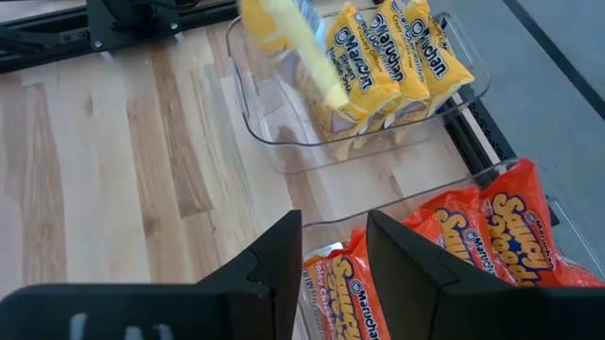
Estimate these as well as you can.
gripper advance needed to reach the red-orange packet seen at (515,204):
15.9 cm
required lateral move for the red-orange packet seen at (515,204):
right
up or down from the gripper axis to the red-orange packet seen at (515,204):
down
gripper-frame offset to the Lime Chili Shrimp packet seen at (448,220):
right 12.9 cm, down 9.4 cm and forward 16.7 cm
